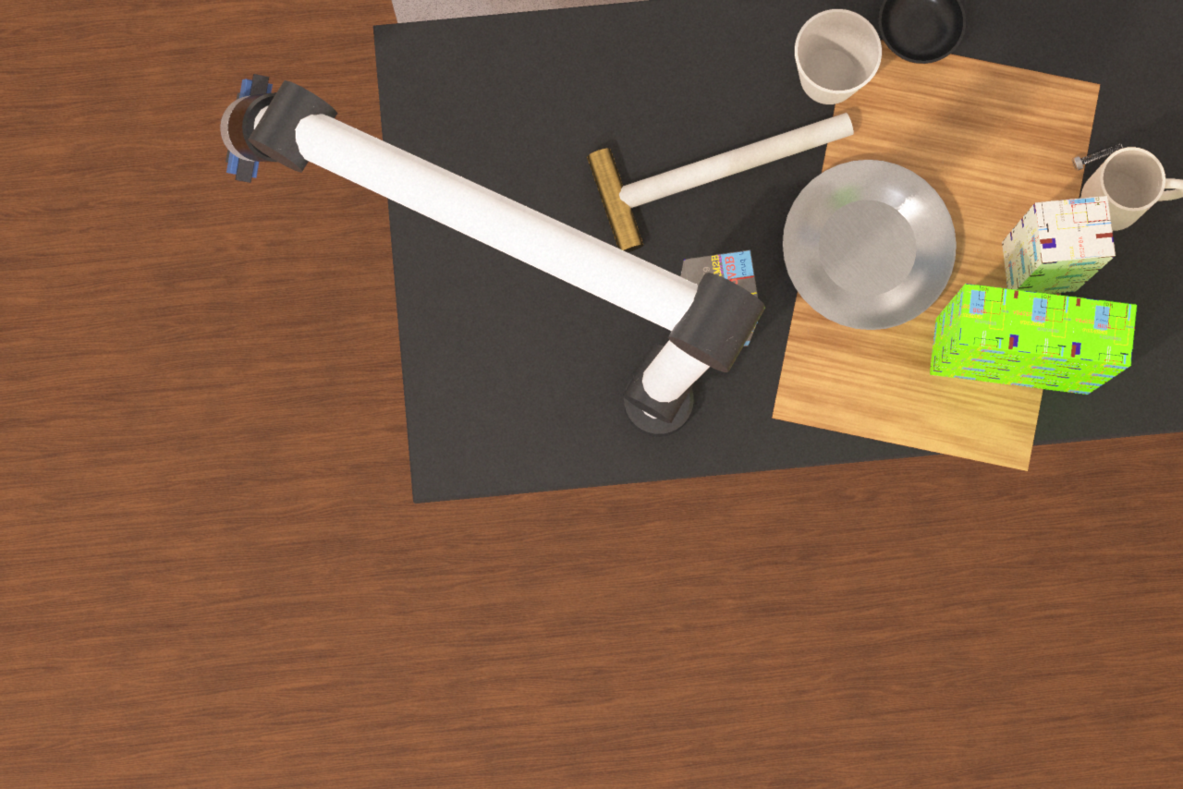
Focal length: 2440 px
Relative to the camera, the hammer at (698, 173) sits at a depth of 8.5 feet.
In the comparison between the box at (1058, 245) and the surface at (1060, 451), the closer to the camera is the box at (1058, 245).
Measured in 3D, the distance from the box at (1058, 245) to the surface at (605, 614) is 4.1 feet.
